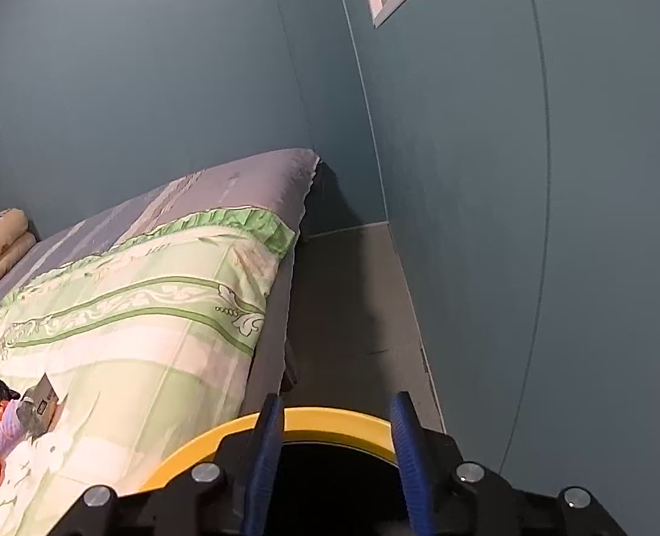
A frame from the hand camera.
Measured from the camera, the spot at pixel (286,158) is 1420 mm away.
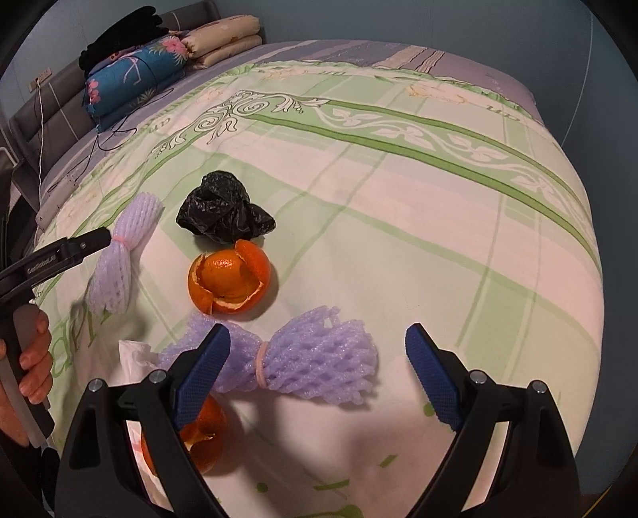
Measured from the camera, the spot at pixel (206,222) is 170 mm away.
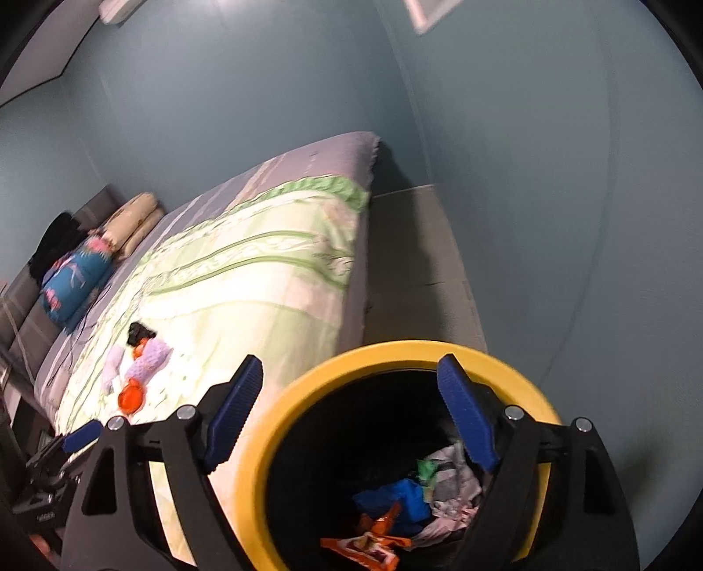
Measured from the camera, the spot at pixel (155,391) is 339 mm away.
